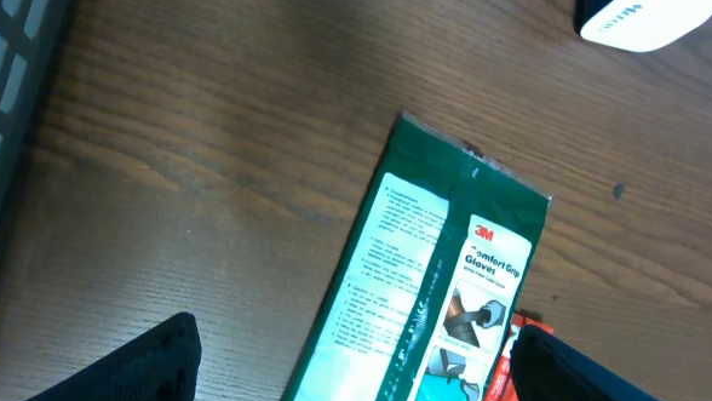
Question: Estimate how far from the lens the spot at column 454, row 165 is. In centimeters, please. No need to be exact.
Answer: 28 centimeters

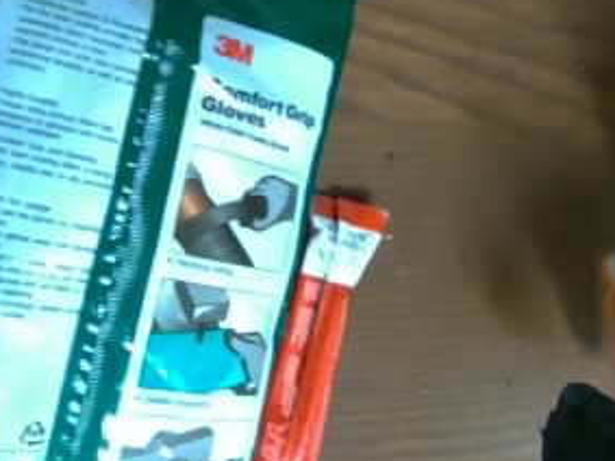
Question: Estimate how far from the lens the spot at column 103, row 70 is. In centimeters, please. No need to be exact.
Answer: 23 centimeters

